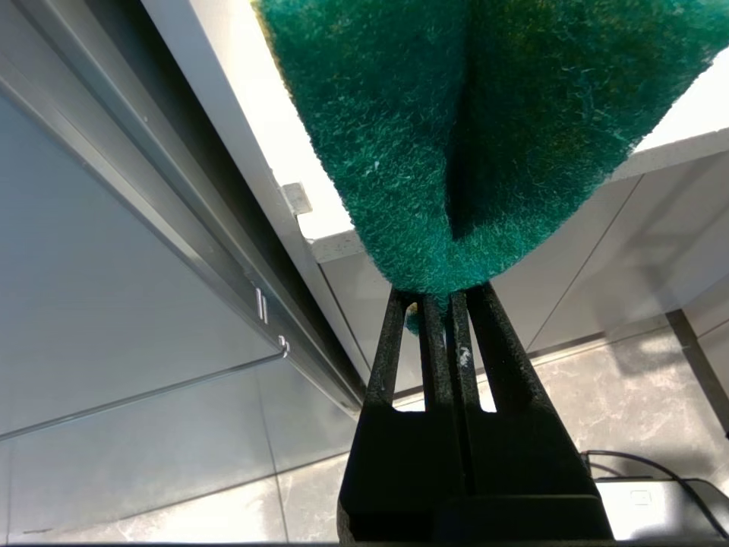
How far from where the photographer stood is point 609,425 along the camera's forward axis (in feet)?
3.324

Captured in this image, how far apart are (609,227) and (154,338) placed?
502mm

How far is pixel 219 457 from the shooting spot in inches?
29.76

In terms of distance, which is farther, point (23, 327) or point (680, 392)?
point (680, 392)

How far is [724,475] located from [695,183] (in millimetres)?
739

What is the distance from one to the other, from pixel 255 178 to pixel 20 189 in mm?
155

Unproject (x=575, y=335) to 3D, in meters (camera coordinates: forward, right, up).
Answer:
(0.969, 0.428, -0.125)

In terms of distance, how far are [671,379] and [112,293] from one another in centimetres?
114.2

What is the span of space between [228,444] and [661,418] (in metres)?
0.884

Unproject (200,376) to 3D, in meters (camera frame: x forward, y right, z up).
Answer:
(0.427, -0.137, -0.087)

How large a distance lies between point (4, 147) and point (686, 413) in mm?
1207

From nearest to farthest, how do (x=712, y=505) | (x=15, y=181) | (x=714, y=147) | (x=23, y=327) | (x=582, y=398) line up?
1. (x=15, y=181)
2. (x=23, y=327)
3. (x=714, y=147)
4. (x=712, y=505)
5. (x=582, y=398)

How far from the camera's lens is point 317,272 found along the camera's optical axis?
1.535ft

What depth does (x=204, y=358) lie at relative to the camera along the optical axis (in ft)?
1.279

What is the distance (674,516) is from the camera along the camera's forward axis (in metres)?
0.764

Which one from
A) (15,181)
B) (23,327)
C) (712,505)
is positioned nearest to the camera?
(15,181)

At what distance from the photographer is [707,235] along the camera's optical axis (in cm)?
66.2

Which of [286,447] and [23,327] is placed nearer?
[23,327]

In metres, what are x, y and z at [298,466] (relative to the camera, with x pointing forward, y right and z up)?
(1.064, -0.139, -0.415)

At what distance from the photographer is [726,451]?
951mm

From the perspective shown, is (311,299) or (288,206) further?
(311,299)

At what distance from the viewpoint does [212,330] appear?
1.139 feet

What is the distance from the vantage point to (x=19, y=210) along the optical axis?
20.9cm
